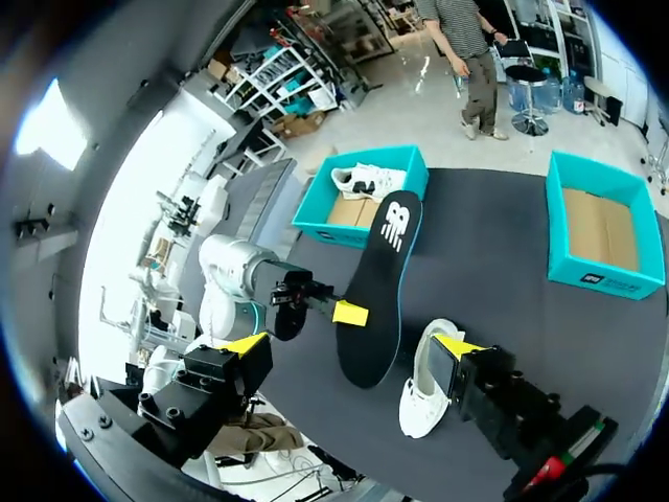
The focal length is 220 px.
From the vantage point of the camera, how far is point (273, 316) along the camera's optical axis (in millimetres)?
295

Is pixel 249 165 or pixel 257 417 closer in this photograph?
pixel 257 417

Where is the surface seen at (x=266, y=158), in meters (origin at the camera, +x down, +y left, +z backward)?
(-1.852, 1.594, -3.601)

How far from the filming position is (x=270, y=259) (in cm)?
35.6

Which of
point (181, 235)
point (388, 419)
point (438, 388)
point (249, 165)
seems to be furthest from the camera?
point (249, 165)

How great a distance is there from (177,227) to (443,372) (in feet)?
12.682

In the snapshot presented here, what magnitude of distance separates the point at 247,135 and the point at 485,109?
10.236 ft

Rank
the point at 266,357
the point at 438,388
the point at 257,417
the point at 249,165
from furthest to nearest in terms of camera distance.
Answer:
the point at 249,165 > the point at 257,417 > the point at 438,388 > the point at 266,357

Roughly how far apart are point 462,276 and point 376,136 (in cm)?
219.7

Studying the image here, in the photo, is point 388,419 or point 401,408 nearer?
point 401,408

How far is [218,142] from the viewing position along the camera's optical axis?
3468 millimetres

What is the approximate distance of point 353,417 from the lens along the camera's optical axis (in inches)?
19.34

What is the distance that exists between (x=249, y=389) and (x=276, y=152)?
4099 mm

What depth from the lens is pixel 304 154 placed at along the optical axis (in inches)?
112.97

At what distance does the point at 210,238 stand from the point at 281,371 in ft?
1.753

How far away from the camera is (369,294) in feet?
0.858

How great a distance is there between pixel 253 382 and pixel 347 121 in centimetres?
323.2

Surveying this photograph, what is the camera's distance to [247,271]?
0.323m

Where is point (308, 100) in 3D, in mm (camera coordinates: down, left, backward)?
(-2686, 726, -3030)

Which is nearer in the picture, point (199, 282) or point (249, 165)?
point (199, 282)

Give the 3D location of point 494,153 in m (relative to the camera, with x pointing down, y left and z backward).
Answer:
(-0.853, -1.176, -1.368)

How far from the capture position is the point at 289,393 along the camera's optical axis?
0.633 meters

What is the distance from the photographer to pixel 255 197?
1.341 m
